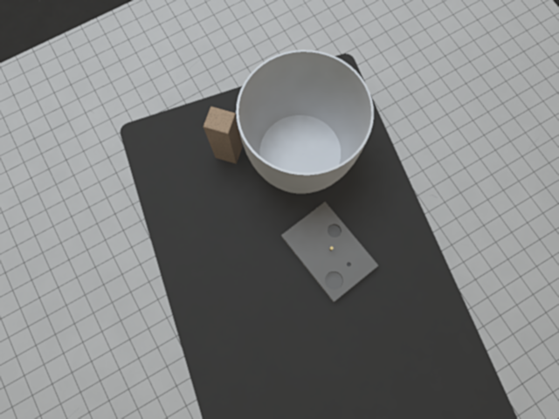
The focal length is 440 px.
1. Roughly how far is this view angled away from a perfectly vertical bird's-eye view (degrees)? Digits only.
15
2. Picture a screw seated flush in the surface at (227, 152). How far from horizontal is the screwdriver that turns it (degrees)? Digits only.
0
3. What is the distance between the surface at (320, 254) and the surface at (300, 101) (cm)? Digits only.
23.4
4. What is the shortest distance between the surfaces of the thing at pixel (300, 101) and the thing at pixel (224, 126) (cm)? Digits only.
0.5
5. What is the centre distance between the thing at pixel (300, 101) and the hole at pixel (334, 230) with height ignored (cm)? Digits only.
13.4
